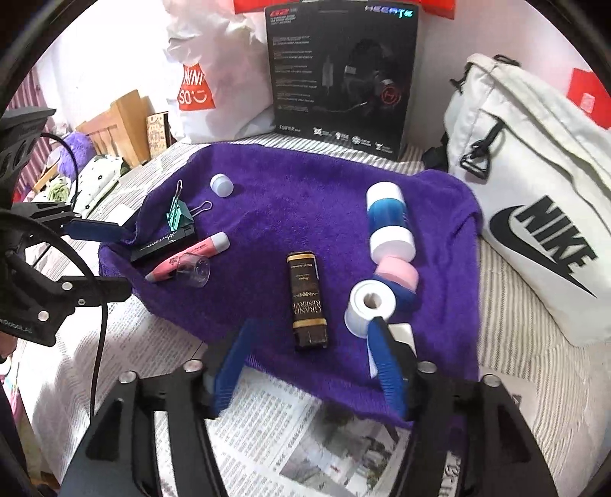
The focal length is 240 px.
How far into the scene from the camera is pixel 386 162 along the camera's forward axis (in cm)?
30.2

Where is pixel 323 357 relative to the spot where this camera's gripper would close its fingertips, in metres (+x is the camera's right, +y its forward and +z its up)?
(0.008, 0.020, -0.029)

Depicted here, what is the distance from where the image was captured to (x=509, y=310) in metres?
0.161

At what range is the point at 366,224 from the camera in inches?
8.59

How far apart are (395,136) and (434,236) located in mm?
161

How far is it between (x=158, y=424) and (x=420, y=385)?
177 mm

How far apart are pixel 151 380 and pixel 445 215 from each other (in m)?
0.252

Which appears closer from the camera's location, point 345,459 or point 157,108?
point 345,459

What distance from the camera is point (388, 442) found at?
113 millimetres

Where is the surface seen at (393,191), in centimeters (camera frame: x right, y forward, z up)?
(7.6, 19.8, 6.2)

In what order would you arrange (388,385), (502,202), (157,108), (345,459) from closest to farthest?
(388,385) < (345,459) < (502,202) < (157,108)

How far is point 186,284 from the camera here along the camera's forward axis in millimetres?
180

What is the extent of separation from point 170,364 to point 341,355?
13.1 centimetres

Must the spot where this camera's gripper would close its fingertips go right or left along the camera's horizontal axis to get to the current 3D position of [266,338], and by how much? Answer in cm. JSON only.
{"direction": "left", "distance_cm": 3.2}

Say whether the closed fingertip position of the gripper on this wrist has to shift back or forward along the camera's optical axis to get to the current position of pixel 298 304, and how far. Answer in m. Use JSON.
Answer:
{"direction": "forward", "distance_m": 0.033}

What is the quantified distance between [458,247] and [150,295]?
0.256 metres

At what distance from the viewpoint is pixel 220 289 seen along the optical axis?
7.16 inches

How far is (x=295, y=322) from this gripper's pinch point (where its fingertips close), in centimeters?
2.9

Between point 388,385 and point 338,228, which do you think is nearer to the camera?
point 388,385

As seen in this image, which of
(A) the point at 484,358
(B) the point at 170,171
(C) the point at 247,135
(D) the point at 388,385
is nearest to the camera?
(D) the point at 388,385

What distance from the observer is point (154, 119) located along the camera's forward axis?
56.7cm

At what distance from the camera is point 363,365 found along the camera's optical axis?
0.144 metres

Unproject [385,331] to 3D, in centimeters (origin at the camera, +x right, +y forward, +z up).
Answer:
(3.5, 10.1, -3.3)

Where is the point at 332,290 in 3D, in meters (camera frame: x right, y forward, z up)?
(0.017, 0.179, -0.023)

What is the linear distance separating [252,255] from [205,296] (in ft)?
0.178

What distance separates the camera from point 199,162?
0.872 ft

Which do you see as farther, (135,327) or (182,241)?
(182,241)
